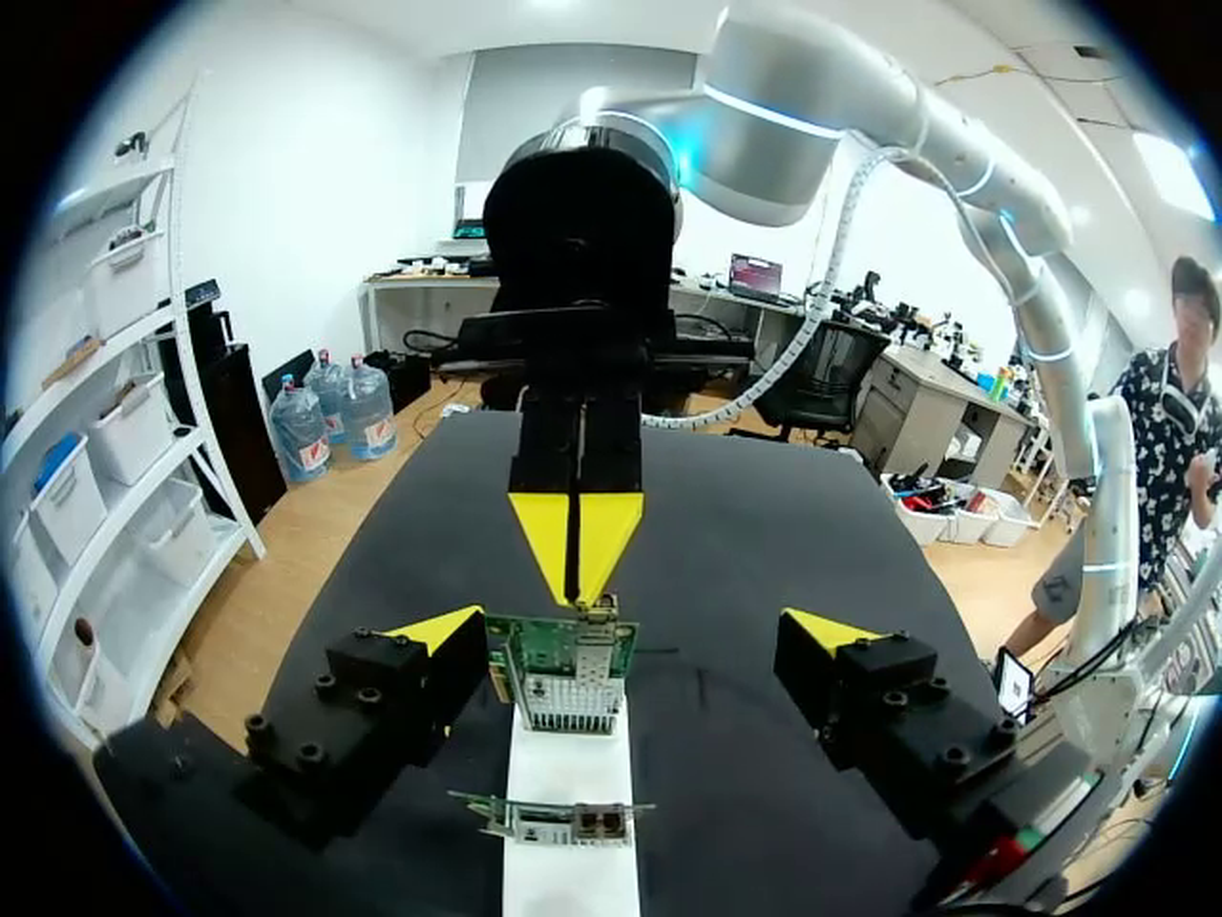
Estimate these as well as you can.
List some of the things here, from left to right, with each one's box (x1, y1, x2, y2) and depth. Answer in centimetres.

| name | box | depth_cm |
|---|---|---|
| plastic water bottle | [269, 374, 330, 481] | 133.2 |
| plastic water bottle | [304, 350, 348, 445] | 151.8 |
| plastic water bottle | [342, 355, 397, 460] | 156.6 |
| black office chair | [729, 321, 890, 441] | 168.2 |
| laptop | [729, 254, 783, 304] | 231.5 |
| white storage bin | [880, 474, 949, 546] | 151.0 |

